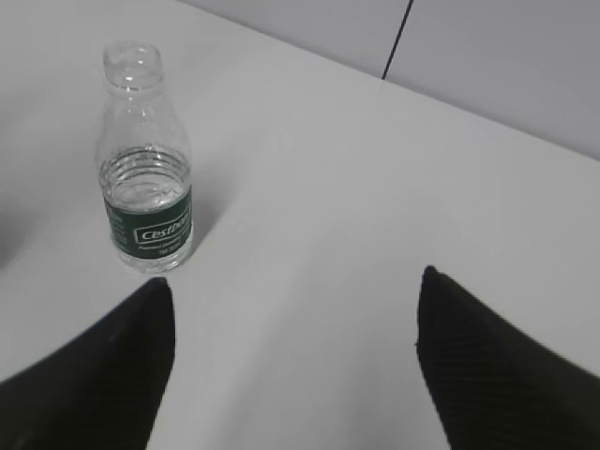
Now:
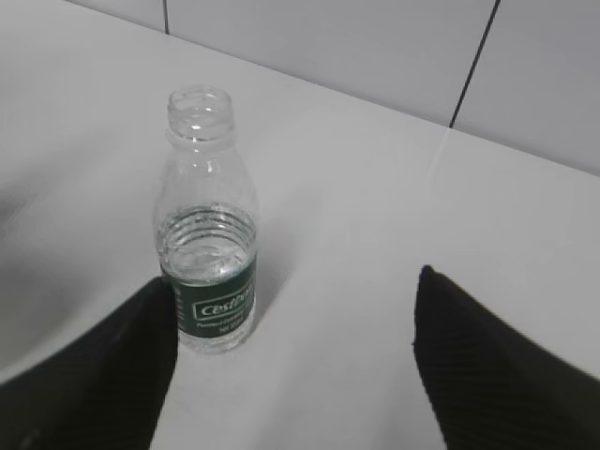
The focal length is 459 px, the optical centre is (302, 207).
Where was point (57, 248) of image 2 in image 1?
[7, 181]
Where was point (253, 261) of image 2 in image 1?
[188, 193]
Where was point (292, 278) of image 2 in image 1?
[228, 211]
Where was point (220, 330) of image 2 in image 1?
[160, 252]
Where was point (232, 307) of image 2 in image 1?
[169, 232]
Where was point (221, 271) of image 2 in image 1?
[160, 202]
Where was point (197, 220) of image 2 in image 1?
[136, 159]
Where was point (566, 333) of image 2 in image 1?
[454, 256]
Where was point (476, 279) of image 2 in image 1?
[387, 212]
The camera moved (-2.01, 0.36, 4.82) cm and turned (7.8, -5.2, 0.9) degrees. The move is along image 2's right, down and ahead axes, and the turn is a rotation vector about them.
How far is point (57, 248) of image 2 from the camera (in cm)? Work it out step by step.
Match in image 1: (7, 181)
Lens distortion: small
Without the rotation = (7, 181) rotated by (-7.8, 5.2, -0.9) degrees = (62, 247)
Disparity in x = 62 - 57 = 5 px, too small to triangulate
Depth ≈ 35.3 cm
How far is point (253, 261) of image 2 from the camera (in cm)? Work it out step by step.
Match in image 1: (188, 193)
Lens distortion: small
Without the rotation = (188, 193) rotated by (-7.8, 5.2, -0.9) degrees = (231, 257)
Disparity in x = 231 - 253 = -22 px
Pixels from centre = 231 - 302 = -71 px
Depth = (focal length × move right - pixels from centre × move ahead) / disparity = (459 × (-2.01) - (-71) × 4.82) / (-22) = (-922.59 - (-342.22)) / (-22) = -580.37 / (-22) = 26.4 cm
